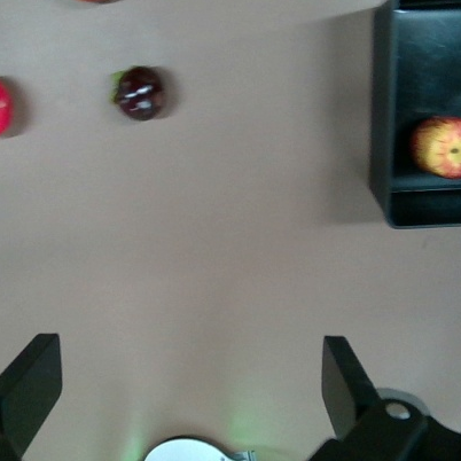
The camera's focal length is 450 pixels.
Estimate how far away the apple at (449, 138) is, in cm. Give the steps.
Physical span ≈ 6.7 cm
Edge pixels: (449, 116), (449, 178)
Apparent span = 178 - 116 = 62 px
Distance = focal length * physical span / apparent span = 450 * 6.7 / 62 = 48.6 cm
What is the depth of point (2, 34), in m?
0.531
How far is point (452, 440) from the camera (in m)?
0.101
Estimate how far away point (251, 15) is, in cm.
51.0
